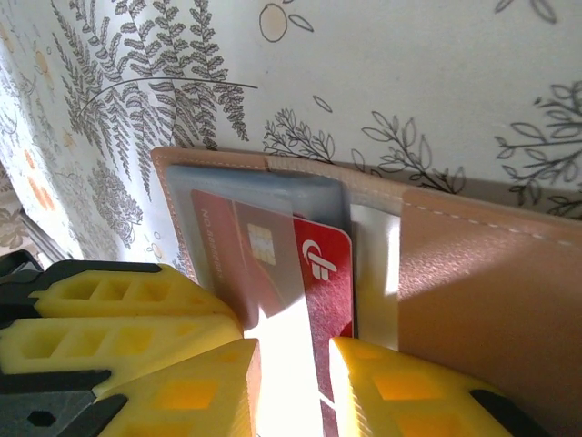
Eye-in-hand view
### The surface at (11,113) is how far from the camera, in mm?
298mm

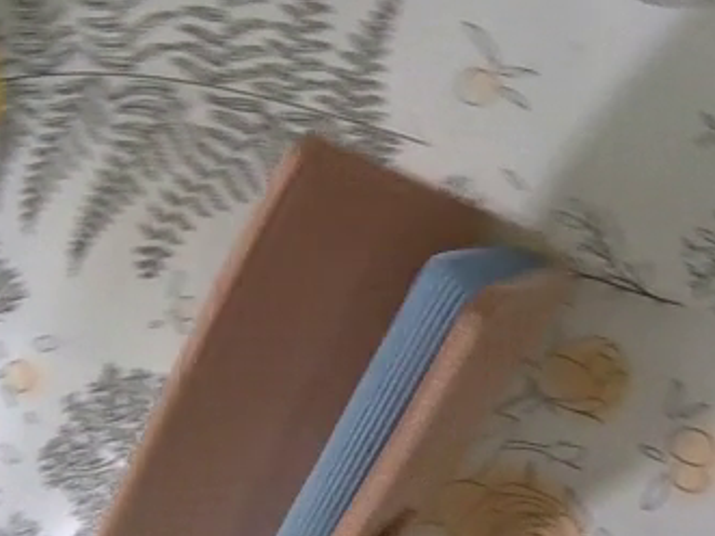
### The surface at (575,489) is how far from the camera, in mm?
179mm

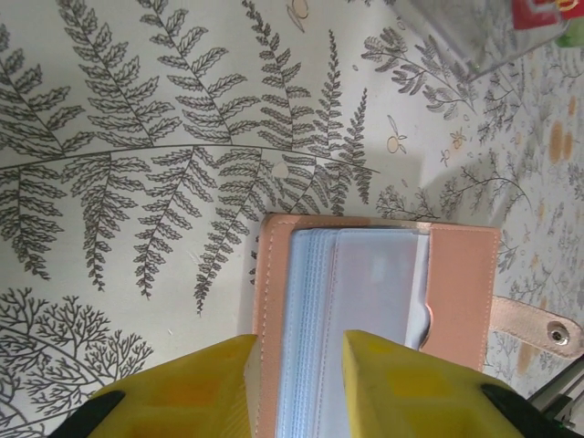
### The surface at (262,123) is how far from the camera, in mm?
120mm

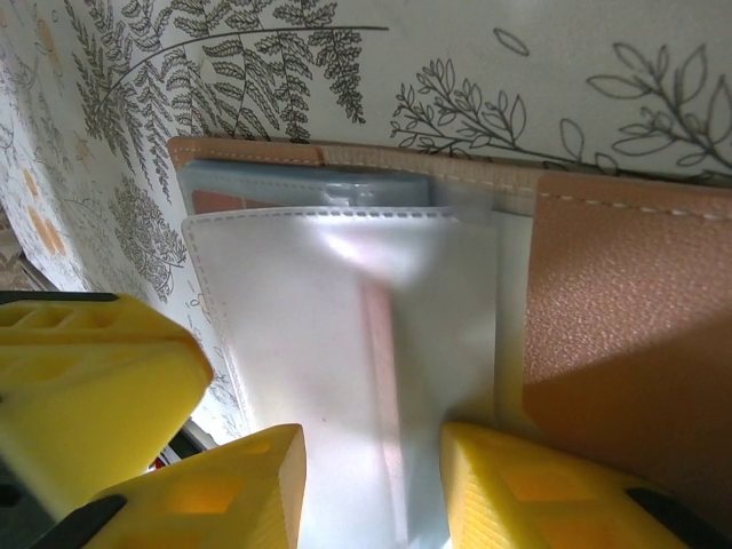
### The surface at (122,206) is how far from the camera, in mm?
190mm

